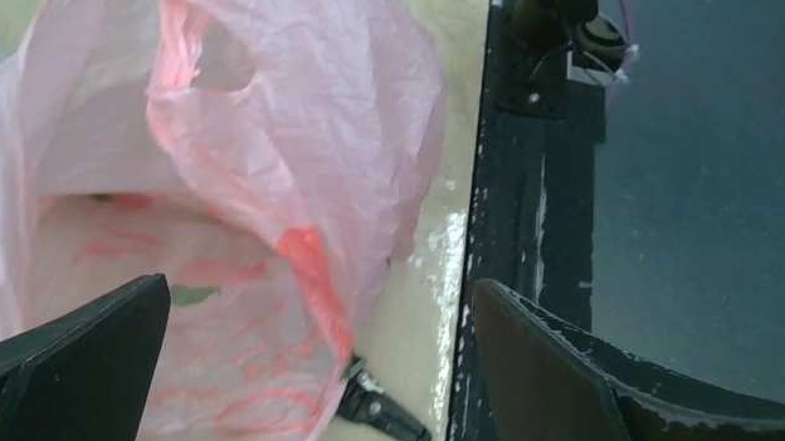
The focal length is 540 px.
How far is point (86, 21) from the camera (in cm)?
23.7
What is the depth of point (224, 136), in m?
0.250
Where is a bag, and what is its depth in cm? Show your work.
Location: (195, 140)
Edge pixels: (15, 55), (379, 294)
Span in pixels = √((379 − 15)² + (294 − 55)²) = 435 px
Actual span ≈ 19.6 cm
Distance from the camera = focal length × actual span / span in pixels = 540 × 19.6 / 435 = 24.3 cm
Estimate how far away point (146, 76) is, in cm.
30.9
